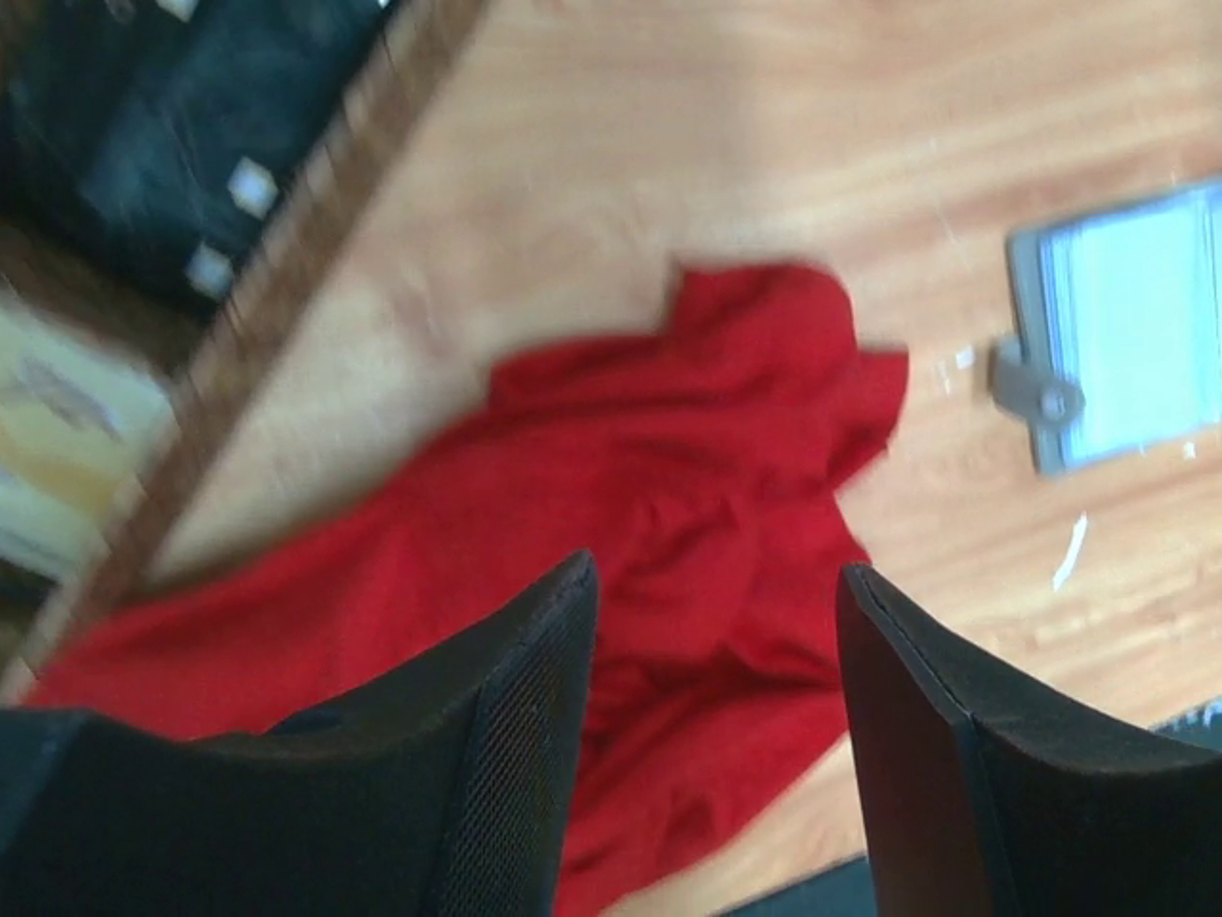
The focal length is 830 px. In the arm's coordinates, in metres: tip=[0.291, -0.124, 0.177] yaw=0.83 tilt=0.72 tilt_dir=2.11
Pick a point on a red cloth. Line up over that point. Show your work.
Red cloth: pixel (655, 449)
Where the gripper would land: (628, 451)
Gap right in the image ≈ 0.009 m
Gap up in the image ≈ -0.001 m
Image right, in the arm's axes = (cos(yaw), sin(yaw)) = (cos(0.83), sin(0.83)) = (0.675, 0.738)
Image up, in the arm's axes = (-sin(yaw), cos(yaw)) = (-0.738, 0.675)
Move = gap right × image right + gap up × image up = 0.009 × (0.675, 0.738) + (-0.001) × (-0.738, 0.675) = (0.007, 0.006) m
Target = tip + move = (0.291, -0.124) + (0.007, 0.006) = (0.298, -0.118) m
Distance to move = √(0.007² + 0.006²) = 0.009 m
Lined up before moving (within 0.02 m)? 0.009 < 0.02, so yes
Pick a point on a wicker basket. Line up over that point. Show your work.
Wicker basket: pixel (128, 323)
Where the gripper would land: (628, 451)
Gap right in the image ≈ -0.150 m
Gap up in the image ≈ 0.039 m
Image right, in the arm's axes = (cos(yaw), sin(yaw)) = (cos(0.83), sin(0.83)) = (0.675, 0.738)
Image up, in the arm's axes = (-sin(yaw), cos(yaw)) = (-0.738, 0.675)
Move = gap right × image right + gap up × image up = -0.150 × (0.675, 0.738) + 0.039 × (-0.738, 0.675) = (-0.130, -0.084) m
Target = tip + move = (0.291, -0.124) + (-0.130, -0.084) = (0.161, -0.208) m
Distance to move = √((-0.130)² + (-0.084)²) = 0.155 m
Lined up before moving (within 0.02 m)? 0.155 ≥ 0.02, so no
